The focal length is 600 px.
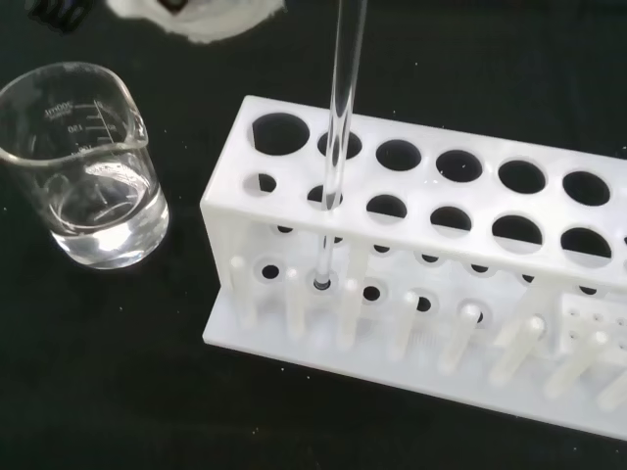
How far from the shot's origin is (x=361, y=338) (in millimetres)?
316

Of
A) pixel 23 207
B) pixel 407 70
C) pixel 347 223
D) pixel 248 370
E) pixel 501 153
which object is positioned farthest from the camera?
pixel 407 70

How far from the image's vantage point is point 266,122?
11.75 inches

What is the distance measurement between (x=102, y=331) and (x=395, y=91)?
0.828 feet

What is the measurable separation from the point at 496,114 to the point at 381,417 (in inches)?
9.00

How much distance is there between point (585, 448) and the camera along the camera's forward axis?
29.4cm

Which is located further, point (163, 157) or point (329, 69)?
point (329, 69)

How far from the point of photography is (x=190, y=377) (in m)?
0.311

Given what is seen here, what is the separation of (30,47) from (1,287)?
20.4cm

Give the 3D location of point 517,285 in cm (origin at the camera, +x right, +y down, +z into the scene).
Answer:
(11.2, 2.8, 33.6)

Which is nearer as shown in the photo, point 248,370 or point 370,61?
point 248,370

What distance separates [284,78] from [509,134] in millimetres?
162

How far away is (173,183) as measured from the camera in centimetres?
38.0

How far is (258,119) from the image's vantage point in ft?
0.971

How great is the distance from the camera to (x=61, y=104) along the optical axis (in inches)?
12.41

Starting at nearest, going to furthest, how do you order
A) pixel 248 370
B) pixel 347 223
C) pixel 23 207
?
1. pixel 347 223
2. pixel 248 370
3. pixel 23 207

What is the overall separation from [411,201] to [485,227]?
0.033 meters

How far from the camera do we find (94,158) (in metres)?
0.274

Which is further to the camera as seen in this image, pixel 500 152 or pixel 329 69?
pixel 329 69

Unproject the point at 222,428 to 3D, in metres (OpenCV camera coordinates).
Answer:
(-0.046, 0.095, 0.297)

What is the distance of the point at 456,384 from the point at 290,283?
0.103m

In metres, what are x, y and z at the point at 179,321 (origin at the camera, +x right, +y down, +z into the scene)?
(-0.075, 0.047, 0.328)

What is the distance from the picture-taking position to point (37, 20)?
0.465 metres
